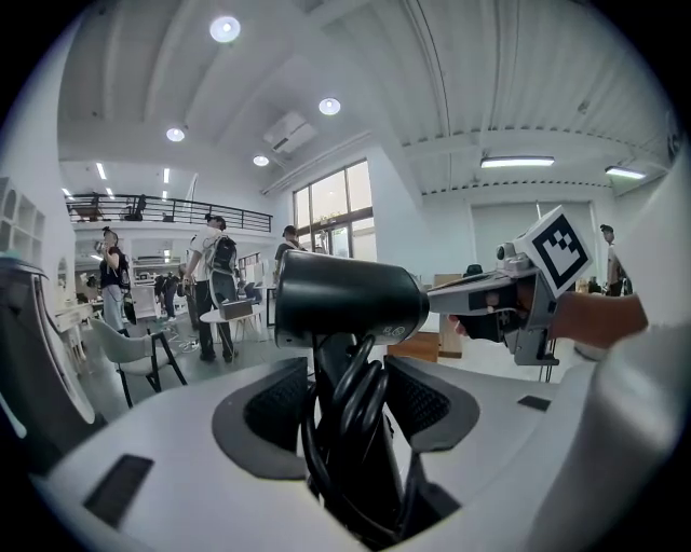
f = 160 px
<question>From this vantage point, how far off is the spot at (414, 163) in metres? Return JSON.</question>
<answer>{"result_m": 2.08}</answer>
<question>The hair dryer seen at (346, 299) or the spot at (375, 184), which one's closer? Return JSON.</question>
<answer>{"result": "hair dryer seen at (346, 299)"}</answer>
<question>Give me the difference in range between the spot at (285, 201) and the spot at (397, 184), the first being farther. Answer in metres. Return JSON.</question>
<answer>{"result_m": 2.02}</answer>
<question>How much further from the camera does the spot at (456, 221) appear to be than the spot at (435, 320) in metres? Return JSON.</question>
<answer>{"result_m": 1.86}</answer>
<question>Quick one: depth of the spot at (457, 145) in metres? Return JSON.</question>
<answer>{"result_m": 1.42}</answer>
